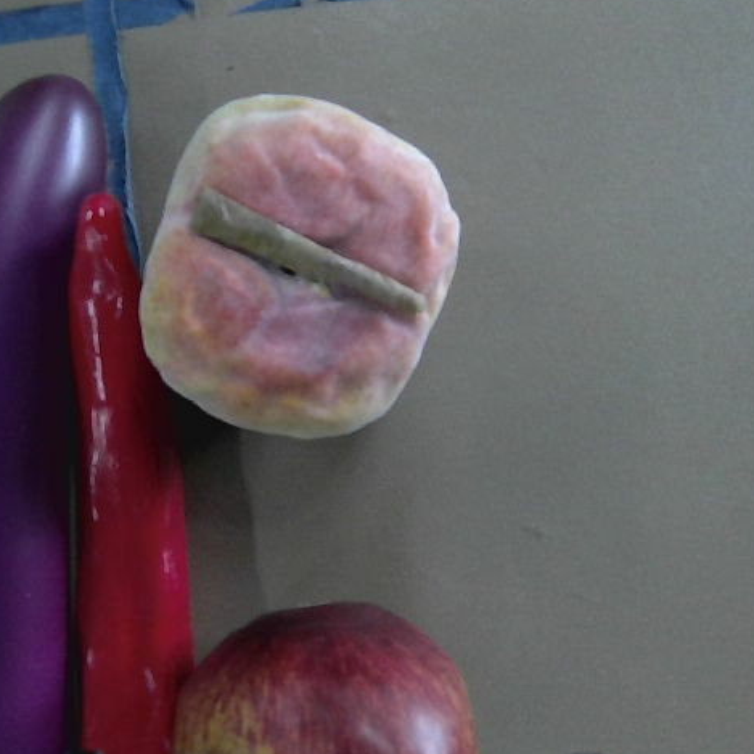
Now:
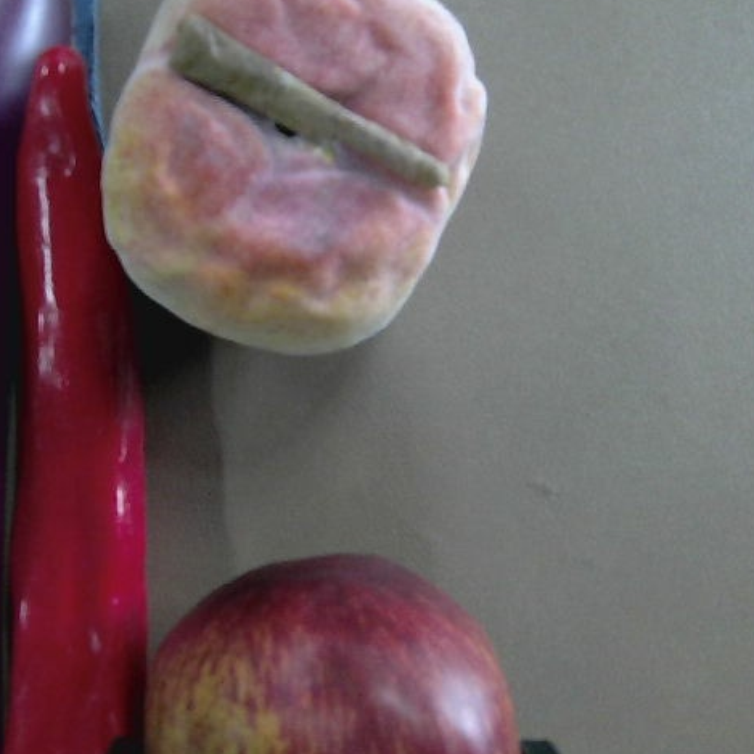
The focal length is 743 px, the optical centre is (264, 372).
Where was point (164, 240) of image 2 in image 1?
[192, 366]
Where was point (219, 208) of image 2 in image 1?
[236, 340]
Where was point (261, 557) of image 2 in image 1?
[288, 598]
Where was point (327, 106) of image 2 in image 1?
[320, 254]
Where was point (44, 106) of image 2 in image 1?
[89, 245]
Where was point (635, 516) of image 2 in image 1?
[620, 554]
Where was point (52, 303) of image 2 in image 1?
[102, 407]
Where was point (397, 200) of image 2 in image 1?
[384, 322]
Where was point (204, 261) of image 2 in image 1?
[226, 382]
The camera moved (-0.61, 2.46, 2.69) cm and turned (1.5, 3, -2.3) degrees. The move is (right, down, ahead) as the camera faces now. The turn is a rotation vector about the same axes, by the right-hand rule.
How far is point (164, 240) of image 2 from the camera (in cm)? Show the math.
Same point in image 1: (192, 366)
Lens distortion: small
Corrected for the turn = (192, 366) rotated by (-1.5, -3, 2.3) degrees = (152, 382)
Shift in y = 382 - 240 = 142 px
Pixels from centre = 382 - 372 = 10 px
Depth = (focal length · move down - pixels from centre · move ahead) / shift = (743 · 2.46 - 10 · 2.69) / 142 = (1827.78 - 26.9) / 142 = 1800.88 / 142 = 12.7 cm
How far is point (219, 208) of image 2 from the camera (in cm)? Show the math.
Same point in image 1: (236, 340)
Lens distortion: small
Corrected for the turn = (236, 340) rotated by (-1.5, -3, 2.3) degrees = (198, 358)
Shift in y = 358 - 208 = 150 px
Pixels from centre = 358 - 372 = -14 px
Depth = (focal length · move down - pixels from centre · move ahead) / shift = (743 · 2.46 - (-14) · 2.69) / 150 = (1827.78 - (-37.66)) / 150 = 1865.44 / 150 = 12.4 cm
